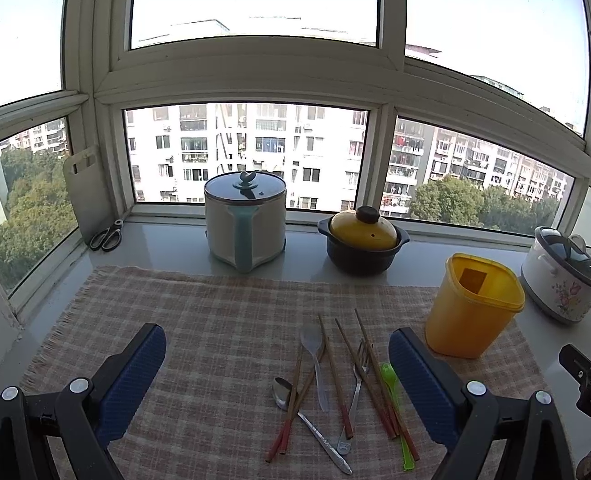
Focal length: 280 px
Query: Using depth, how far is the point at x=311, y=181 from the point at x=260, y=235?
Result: around 26.1 cm
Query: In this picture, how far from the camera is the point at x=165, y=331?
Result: around 40.0 cm
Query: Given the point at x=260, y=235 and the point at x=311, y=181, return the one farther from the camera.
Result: the point at x=311, y=181
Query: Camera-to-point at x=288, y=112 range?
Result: around 61.7 cm
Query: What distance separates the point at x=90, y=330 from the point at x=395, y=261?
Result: around 64.7 cm
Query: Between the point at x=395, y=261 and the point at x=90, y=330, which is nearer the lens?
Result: the point at x=90, y=330
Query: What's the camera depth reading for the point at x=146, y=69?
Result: around 49.0 cm
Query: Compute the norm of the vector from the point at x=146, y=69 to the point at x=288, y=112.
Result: around 35.7 cm
